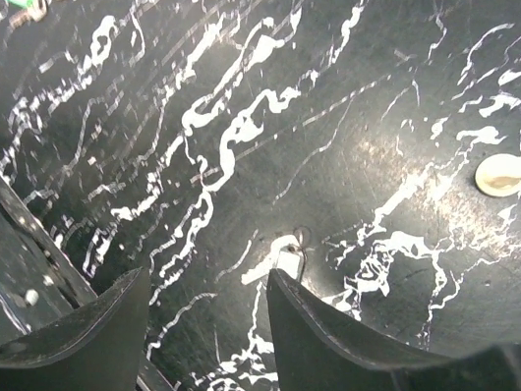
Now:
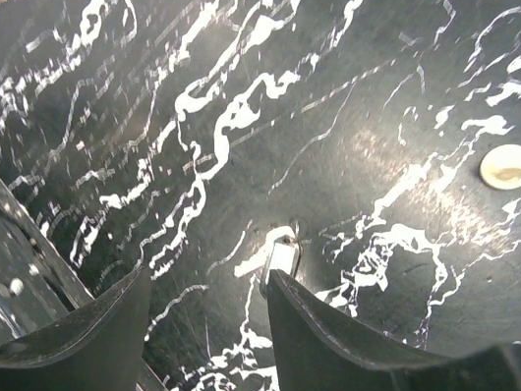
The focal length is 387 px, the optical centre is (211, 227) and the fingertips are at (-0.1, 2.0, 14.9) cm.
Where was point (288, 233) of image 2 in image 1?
[292, 242]
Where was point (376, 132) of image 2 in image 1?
[374, 143]
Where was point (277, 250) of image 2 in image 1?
[282, 258]
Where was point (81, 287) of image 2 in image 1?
[94, 296]
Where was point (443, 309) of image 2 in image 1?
[444, 313]
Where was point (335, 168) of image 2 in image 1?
[336, 178]
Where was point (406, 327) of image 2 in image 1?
[408, 331]
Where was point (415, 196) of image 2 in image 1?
[413, 204]
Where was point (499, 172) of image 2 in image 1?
[493, 180]
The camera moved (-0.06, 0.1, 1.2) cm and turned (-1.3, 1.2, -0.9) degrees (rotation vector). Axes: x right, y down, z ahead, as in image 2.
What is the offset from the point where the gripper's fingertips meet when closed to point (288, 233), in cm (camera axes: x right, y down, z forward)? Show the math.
In image 1: (292, 242)
Lens distortion: small
With the camera's turn undone = (292, 242) rotated by (1.3, -1.2, 0.9) degrees = (283, 234)
Disparity in x = 283 - 288 = -5 px, too small to triangulate
Depth by eye ≈ 26.7 cm
Right of the camera = (x - centre x) * depth / focal length = (288 - 211) * 26.7 / 387 = 5.3 cm
Down from the camera = (y - centre y) * depth / focal length = (233 - 227) * 26.7 / 387 = 0.4 cm
Offset = (right, down, depth) - fingertips = (5.3, 0.4, 26.7) - (-0.1, 2.0, 14.9) = (5.4, -1.6, 11.8) cm
Between the fingers? no
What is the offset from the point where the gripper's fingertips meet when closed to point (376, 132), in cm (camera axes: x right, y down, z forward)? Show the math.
In image 1: (374, 143)
Lens distortion: small
With the camera's turn undone = (374, 143) rotated by (1.3, -1.2, 0.9) degrees = (367, 137)
Disparity in x = 367 - 376 = -9 px, too small to triangulate
Depth by eye ≈ 24.3 cm
Right of the camera = (x - centre x) * depth / focal length = (376 - 211) * 24.3 / 387 = 10.4 cm
Down from the camera = (y - centre y) * depth / focal length = (132 - 227) * 24.3 / 387 = -6.0 cm
Offset = (right, down, depth) - fingertips = (10.4, -6.0, 24.3) - (-0.1, 2.0, 14.9) = (10.5, -8.0, 9.4) cm
Between the fingers? no
